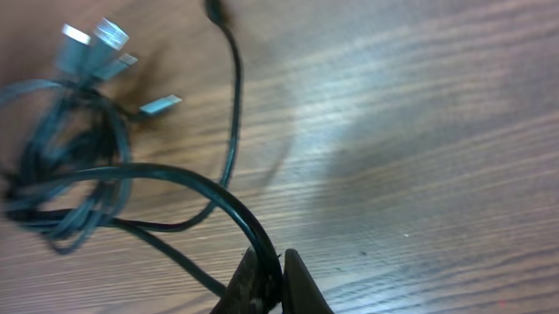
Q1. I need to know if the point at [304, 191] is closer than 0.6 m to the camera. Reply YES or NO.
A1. YES

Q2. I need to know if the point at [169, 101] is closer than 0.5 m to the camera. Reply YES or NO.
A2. YES

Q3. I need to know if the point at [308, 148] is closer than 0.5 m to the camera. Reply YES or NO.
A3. YES

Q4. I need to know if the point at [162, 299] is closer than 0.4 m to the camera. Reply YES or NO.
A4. YES

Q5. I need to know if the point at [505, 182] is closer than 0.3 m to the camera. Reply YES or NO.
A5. YES

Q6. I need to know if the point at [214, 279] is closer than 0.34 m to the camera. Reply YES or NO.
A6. YES

